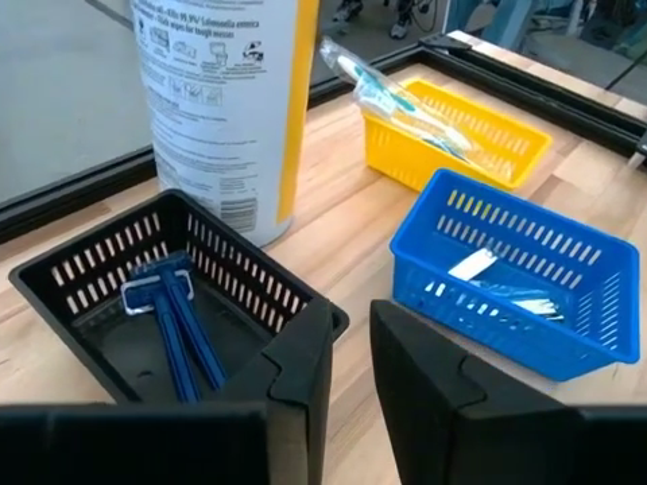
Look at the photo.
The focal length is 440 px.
checking depth order, the black tray at (93, 256) or the surface at (100, 88) nearer the camera?
a. the surface at (100, 88) b. the black tray at (93, 256)
Answer: b.
How far back from the lens is the surface at (349, 127)?
a. 9.4 cm b. 28.2 cm c. 48.9 cm d. 16.3 cm
Answer: c.
How far is the surface at (287, 337) from me, looking through this camera?
a. 8.3 cm b. 13.3 cm c. 5.2 cm d. 21.3 cm
Answer: a.
Along the optical axis, what's the offset from the surface at (4, 282) to the surface at (414, 59)?
a. 34.8 cm b. 11.7 cm c. 20.2 cm
Answer: a.
Give me the range from the camera to the surface at (574, 216).
a. 19.8 cm b. 42.9 cm
Answer: b.
Estimate how far from the lens the surface at (624, 123) is.
a. 55.7 cm b. 97.8 cm
Answer: a.
